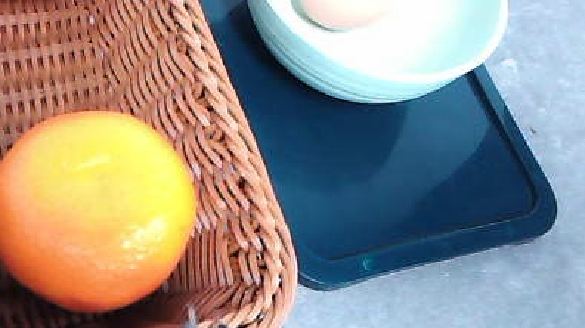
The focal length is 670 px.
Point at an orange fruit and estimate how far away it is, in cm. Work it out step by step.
Location: (93, 204)
Edge pixels: (8, 153), (175, 265)
Apparent size = √((175 − 8)² + (265 − 153)²) = 201 px
Actual size ≈ 7.2 cm
Distance = focal length × actual size / apparent size = 670 × 7.2 / 201 = 24.0 cm
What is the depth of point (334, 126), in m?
0.36
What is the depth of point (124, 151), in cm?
24.0
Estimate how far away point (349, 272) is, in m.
0.32
